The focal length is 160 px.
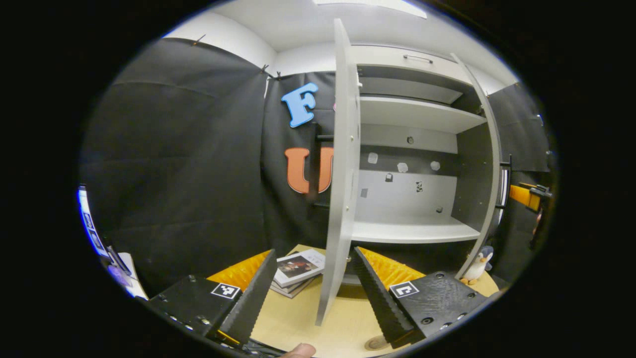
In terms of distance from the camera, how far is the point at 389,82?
457 millimetres

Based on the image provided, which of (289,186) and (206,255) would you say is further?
(289,186)

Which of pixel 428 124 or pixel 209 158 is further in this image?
pixel 209 158

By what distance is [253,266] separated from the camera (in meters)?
0.10

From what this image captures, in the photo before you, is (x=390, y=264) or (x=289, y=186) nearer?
(x=390, y=264)

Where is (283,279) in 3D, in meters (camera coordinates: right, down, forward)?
(-0.133, 0.430, 0.502)

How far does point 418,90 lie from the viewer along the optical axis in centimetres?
45.8

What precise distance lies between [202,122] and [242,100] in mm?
318

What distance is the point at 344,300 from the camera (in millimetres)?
414

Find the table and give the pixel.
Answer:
(298, 318)

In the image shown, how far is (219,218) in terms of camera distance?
0.73m

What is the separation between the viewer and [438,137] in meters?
0.53

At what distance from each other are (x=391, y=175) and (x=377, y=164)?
7.7 cm

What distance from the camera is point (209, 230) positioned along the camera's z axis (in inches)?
26.14

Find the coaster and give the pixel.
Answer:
(373, 343)

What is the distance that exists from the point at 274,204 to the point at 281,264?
558 millimetres

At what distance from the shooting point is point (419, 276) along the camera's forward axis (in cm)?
7.2

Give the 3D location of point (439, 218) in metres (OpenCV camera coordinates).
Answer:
(0.519, 0.176, 0.512)

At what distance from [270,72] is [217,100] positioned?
636 mm
